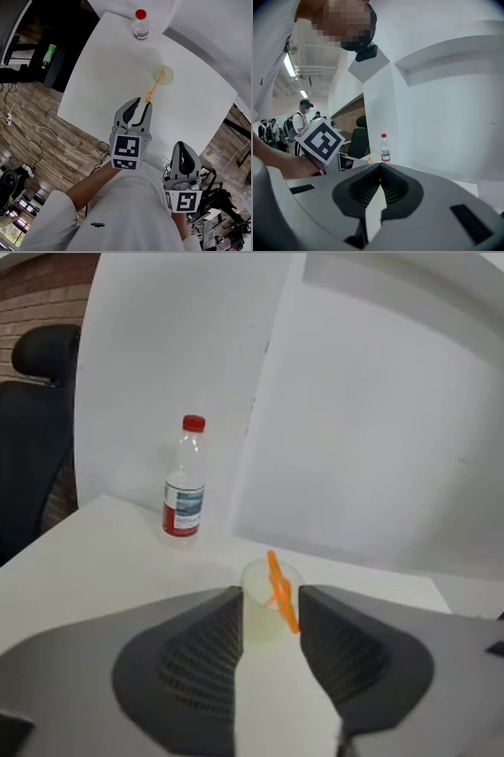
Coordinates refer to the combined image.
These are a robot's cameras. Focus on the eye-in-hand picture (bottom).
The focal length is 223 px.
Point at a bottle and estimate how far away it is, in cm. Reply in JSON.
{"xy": [185, 481], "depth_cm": 31.7}
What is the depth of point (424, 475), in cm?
50.2
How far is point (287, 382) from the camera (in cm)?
47.7
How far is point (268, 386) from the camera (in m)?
0.44
